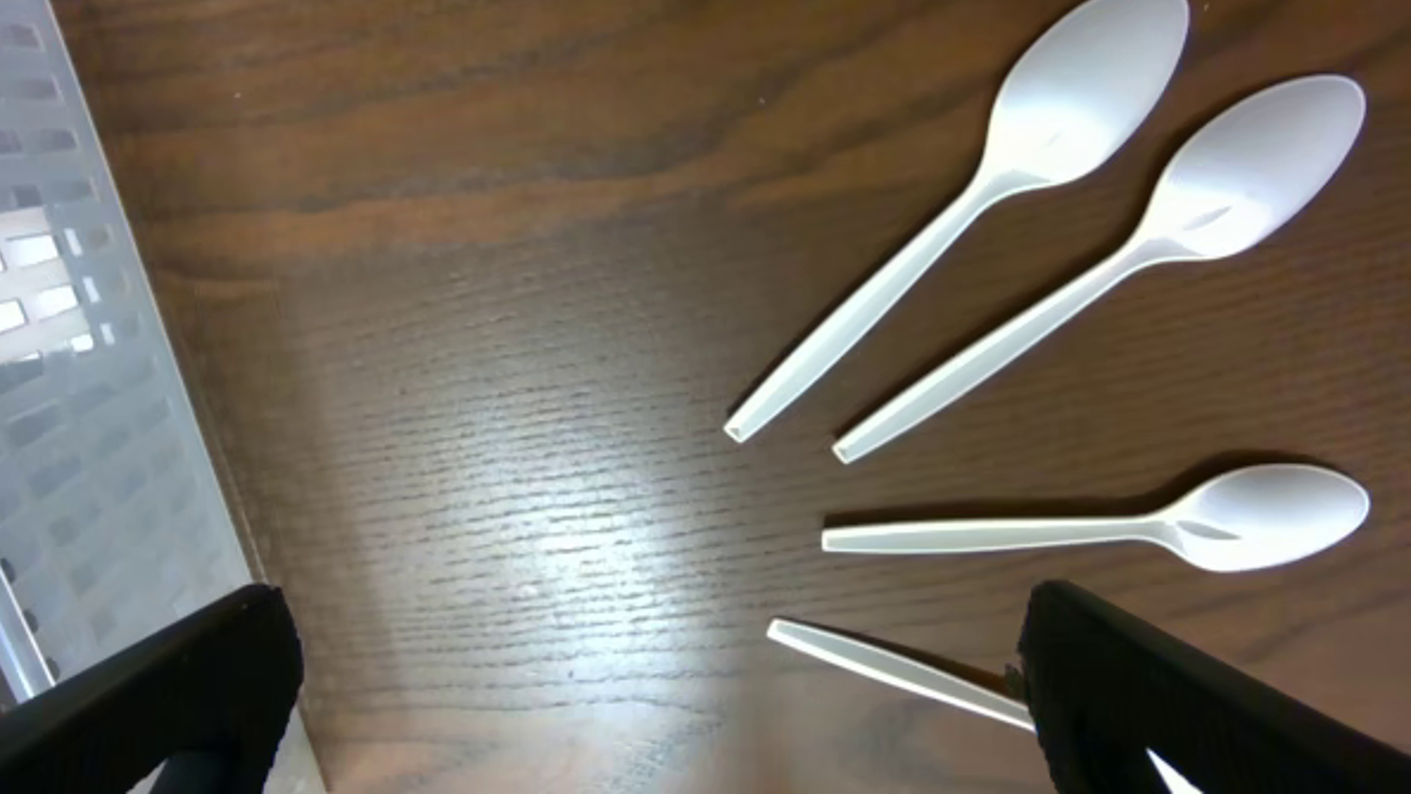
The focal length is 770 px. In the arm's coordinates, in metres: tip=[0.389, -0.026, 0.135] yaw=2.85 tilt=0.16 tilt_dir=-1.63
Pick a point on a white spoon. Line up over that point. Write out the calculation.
White spoon: at (1082, 91)
Spot straight below the gripper: (664, 349)
Offset right in the image ≈ 0.109 m
Offset up in the image ≈ 0.075 m
Image right, in the arm's axes = (cos(yaw), sin(yaw)) = (cos(2.85), sin(2.85)) = (-0.958, 0.287)
Image up, in the arm's axes = (-sin(yaw), cos(yaw)) = (-0.287, -0.958)
Move = offset right × image right + offset up × image up = 0.109 × (-0.958, 0.287) + 0.075 × (-0.287, -0.958) = (-0.126, -0.041) m
Target = tip + move = (0.389, -0.026) + (-0.126, -0.041) = (0.263, -0.067) m
Length of the move = √((-0.126)² + (-0.041)²) = 0.133 m
Already lined up (within 0.02 m)? 0.133 ≥ 0.02, so no
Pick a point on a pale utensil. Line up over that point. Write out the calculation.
Pale utensil: at (1272, 512)
Spot straight below the gripper: (664, 349)
Offset right in the image ≈ 0.189 m
Offset up in the image ≈ -0.048 m
Image right, in the arm's axes = (cos(yaw), sin(yaw)) = (cos(2.85), sin(2.85)) = (-0.958, 0.287)
Image up, in the arm's axes = (-sin(yaw), cos(yaw)) = (-0.287, -0.958)
Move = offset right × image right + offset up × image up = 0.189 × (-0.958, 0.287) + (-0.048) × (-0.287, -0.958) = (-0.167, 0.100) m
Target = tip + move = (0.389, -0.026) + (-0.167, 0.100) = (0.222, 0.074) m
Length of the move = √((-0.167)² + 0.100²) = 0.195 m
Already lined up (within 0.02 m)? 0.195 ≥ 0.02, so no
